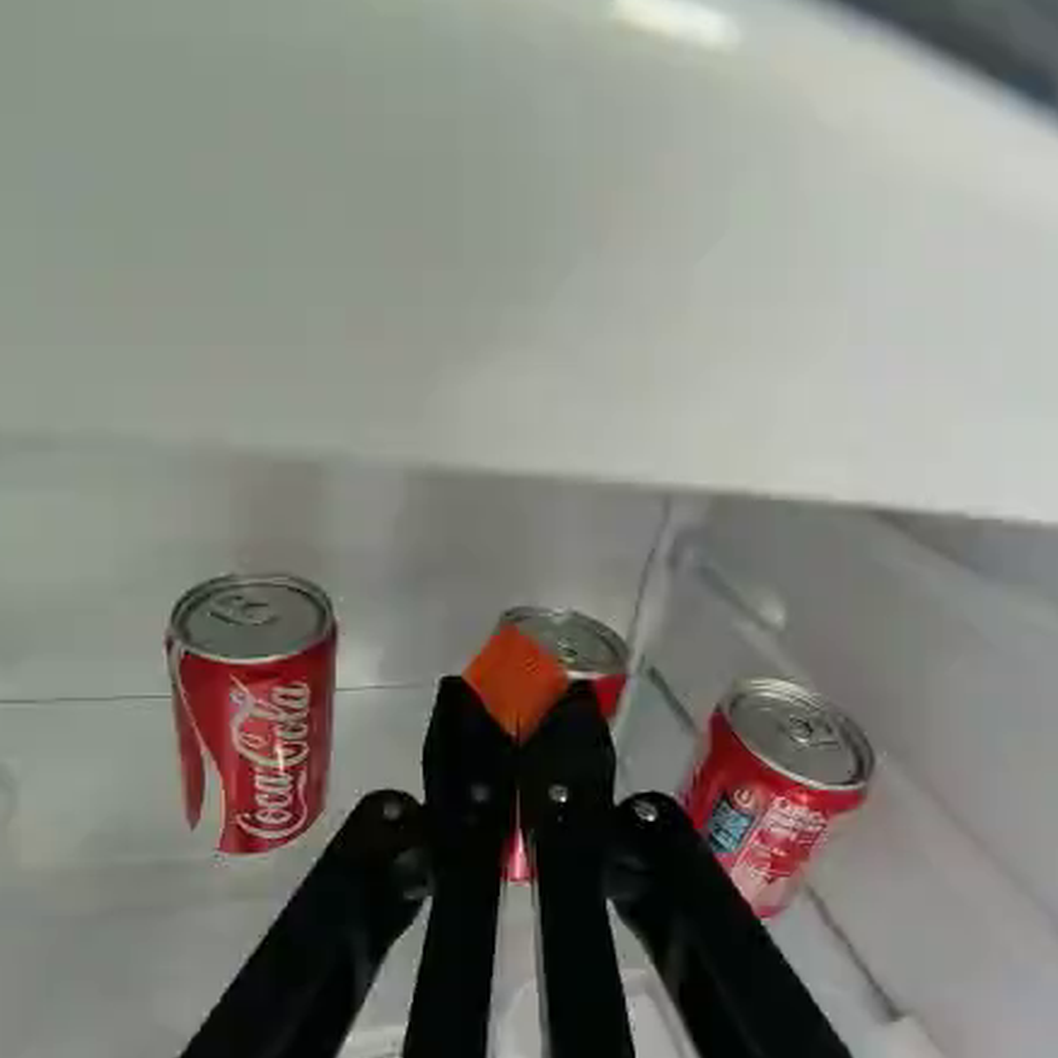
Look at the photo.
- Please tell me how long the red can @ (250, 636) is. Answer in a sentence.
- Judging from the image, the red can @ (250, 636) is about 11.0 cm long.
